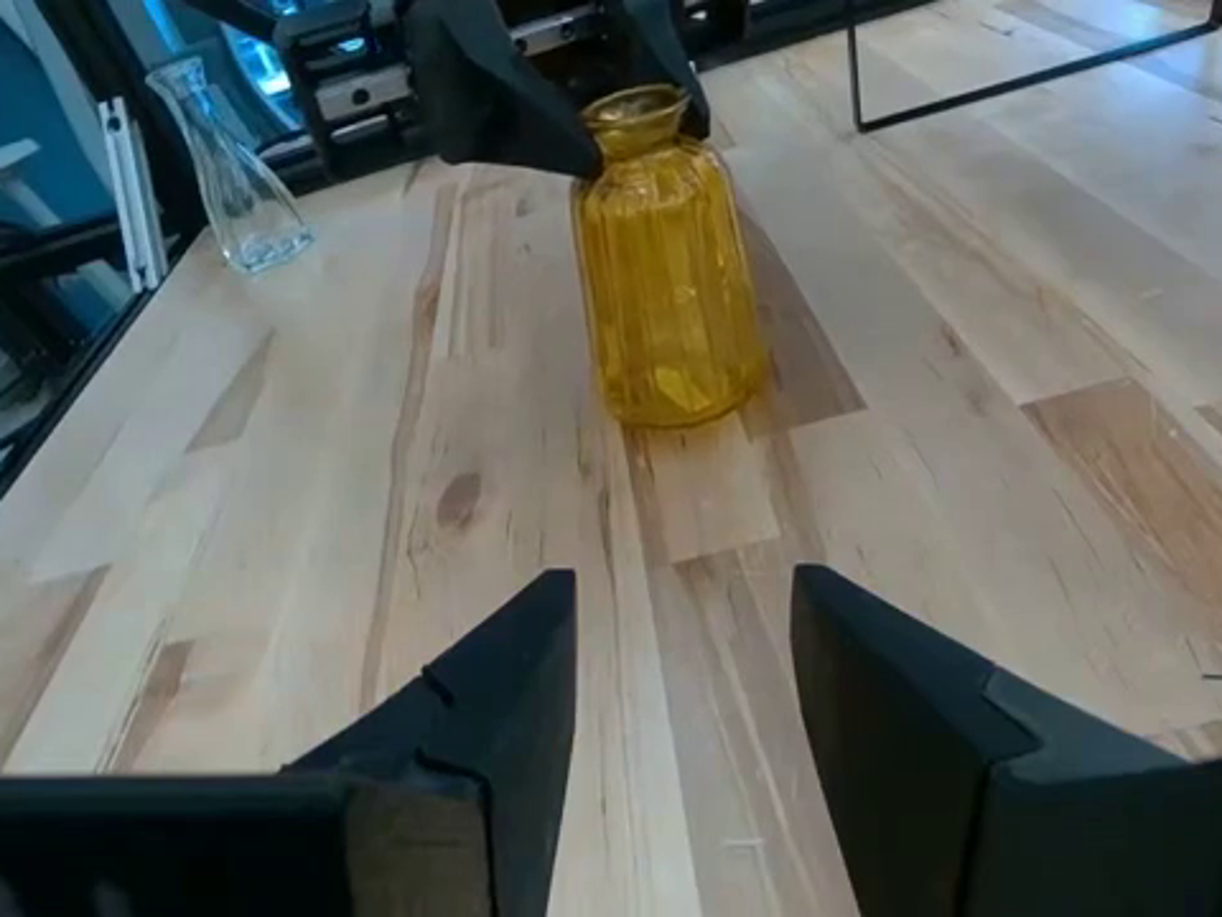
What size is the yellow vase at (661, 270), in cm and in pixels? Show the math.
Physical size ≈ 11.4 cm
Endpoints: (624, 93), (694, 422)
Size in pixels = sqrt((694 - 624)^2 + (422 - 93)^2) = 336 px
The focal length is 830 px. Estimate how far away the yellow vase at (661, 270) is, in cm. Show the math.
Depth = focal length * physical size / size in pixels = 830 * 11.4 / 336 = 28.2 cm
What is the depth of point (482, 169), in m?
0.610
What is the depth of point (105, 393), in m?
0.485
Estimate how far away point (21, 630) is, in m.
0.329
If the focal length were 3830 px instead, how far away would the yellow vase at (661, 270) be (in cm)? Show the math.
Depth = focal length * physical size / size in pixels = 3830 * 11.4 / 336 = 129.9 cm
